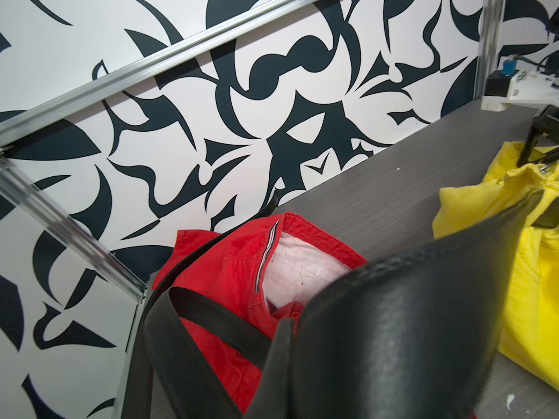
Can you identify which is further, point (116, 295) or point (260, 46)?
point (116, 295)

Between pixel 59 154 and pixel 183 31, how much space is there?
34.1 centimetres

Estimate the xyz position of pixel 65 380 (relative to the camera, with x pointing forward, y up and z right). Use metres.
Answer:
(0.444, -0.278, -0.372)

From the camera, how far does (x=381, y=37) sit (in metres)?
0.57

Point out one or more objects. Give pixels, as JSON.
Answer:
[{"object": "belt", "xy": [406, 325]}]

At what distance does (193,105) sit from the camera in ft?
1.73

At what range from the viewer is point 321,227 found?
0.56 meters

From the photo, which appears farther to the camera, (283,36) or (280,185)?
(280,185)

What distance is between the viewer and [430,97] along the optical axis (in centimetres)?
68.5

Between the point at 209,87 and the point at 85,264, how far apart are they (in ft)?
1.58

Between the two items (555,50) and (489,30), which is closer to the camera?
(555,50)

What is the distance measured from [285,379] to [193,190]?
59.7cm

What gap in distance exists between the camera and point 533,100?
0.29 meters

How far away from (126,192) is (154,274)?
23.1cm

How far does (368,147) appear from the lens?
703mm

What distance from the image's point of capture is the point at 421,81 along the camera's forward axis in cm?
65.4

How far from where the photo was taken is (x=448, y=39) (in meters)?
0.62

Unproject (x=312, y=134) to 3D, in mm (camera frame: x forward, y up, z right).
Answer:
(639, 194, 95)
